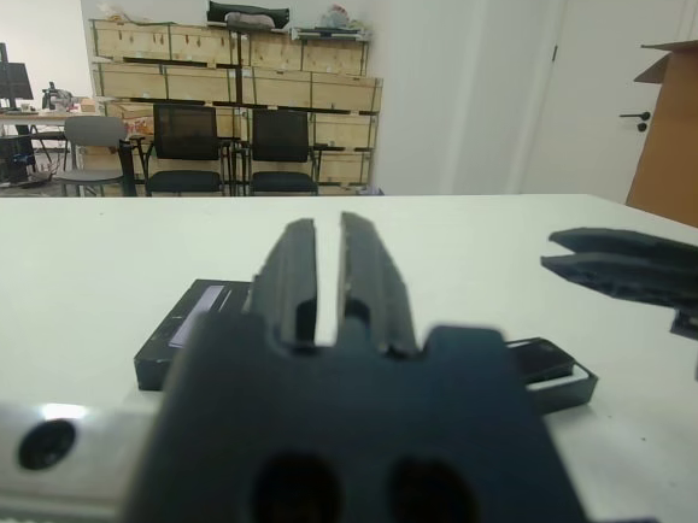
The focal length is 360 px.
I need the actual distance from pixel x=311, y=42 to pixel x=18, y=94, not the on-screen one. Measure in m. My estimate is 2.48 meters.
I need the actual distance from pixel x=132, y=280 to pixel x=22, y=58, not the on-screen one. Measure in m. My estimate is 3.89 meters.
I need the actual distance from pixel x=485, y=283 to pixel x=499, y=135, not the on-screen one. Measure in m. My estimate is 2.67 meters.
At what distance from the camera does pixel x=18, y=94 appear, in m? It's roughly 2.70 meters from the lens.
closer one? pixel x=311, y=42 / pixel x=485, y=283 Pixel x=485, y=283 sits closer.
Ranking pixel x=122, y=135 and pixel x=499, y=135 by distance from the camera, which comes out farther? Looks like pixel x=499, y=135.
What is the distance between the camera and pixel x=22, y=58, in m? Maybe 2.73 meters.
